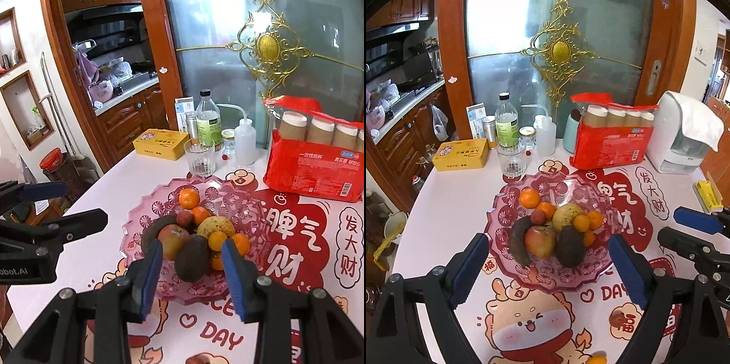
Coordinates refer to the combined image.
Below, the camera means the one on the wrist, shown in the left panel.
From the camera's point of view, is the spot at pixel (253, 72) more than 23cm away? yes
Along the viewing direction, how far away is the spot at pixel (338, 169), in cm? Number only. 32.7
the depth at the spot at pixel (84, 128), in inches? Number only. 46.2
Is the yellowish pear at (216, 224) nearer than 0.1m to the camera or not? no
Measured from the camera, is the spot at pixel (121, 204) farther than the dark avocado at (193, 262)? yes
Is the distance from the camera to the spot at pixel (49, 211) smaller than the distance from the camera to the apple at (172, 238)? no
